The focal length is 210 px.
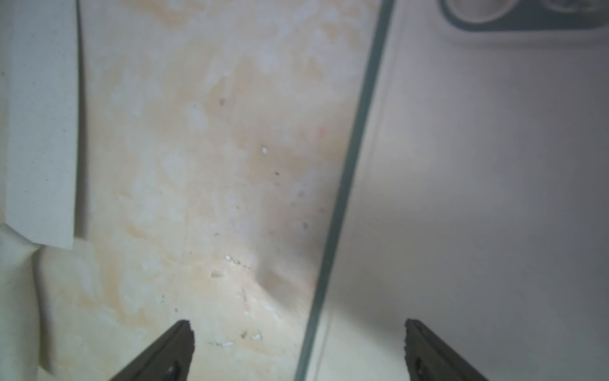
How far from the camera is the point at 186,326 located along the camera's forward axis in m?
0.089

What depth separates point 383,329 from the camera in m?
0.107

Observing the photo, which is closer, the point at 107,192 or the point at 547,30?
the point at 547,30

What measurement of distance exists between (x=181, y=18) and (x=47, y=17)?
0.108 m

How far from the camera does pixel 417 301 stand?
10.3cm

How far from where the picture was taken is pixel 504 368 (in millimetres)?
97

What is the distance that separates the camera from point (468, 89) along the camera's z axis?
9.3cm

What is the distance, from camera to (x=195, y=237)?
131 millimetres

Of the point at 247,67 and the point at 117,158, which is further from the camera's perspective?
the point at 117,158

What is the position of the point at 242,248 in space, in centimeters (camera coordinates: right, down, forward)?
(-3.4, 2.8, 12.3)

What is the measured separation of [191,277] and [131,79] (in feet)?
0.400

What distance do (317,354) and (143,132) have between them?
6.38 inches

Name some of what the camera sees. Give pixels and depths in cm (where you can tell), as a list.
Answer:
- board [478, 197]: 9.5 cm
- knife blade [40, 131]

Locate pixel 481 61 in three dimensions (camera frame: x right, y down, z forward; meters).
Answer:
(0.077, -0.054, 0.091)

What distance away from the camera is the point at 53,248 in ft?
0.532

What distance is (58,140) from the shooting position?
0.498 ft

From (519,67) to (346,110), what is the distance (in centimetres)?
7.1

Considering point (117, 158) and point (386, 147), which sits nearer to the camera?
point (386, 147)
